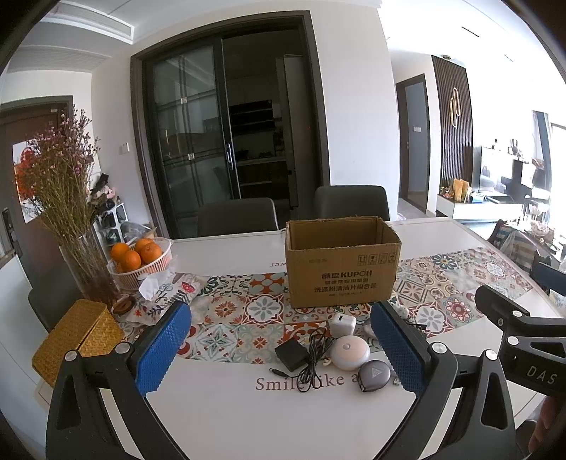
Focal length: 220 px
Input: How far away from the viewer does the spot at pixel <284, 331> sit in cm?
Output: Roughly 41.9 cm
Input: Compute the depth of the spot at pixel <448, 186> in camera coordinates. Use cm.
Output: Roughly 224.6 cm
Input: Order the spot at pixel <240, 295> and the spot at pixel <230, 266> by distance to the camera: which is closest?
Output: The spot at pixel <240, 295>
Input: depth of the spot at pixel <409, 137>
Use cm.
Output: Roughly 311.8 cm
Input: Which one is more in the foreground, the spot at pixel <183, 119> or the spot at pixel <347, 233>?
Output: The spot at pixel <347, 233>
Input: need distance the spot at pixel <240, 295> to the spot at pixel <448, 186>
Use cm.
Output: Roughly 306.2 cm
